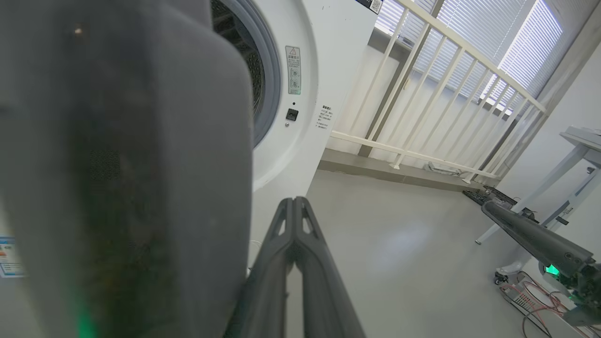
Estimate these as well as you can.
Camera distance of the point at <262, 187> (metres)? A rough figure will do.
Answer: About 0.5 m.
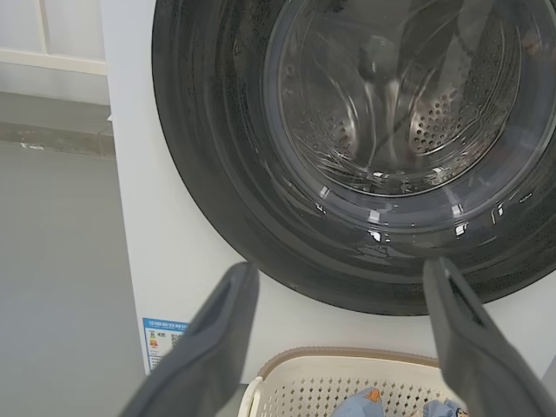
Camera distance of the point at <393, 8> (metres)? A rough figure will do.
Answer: About 0.4 m.
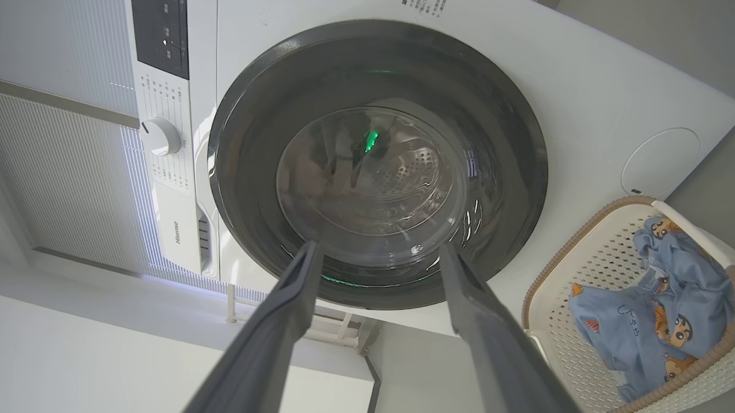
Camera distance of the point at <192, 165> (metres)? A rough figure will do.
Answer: About 0.4 m.
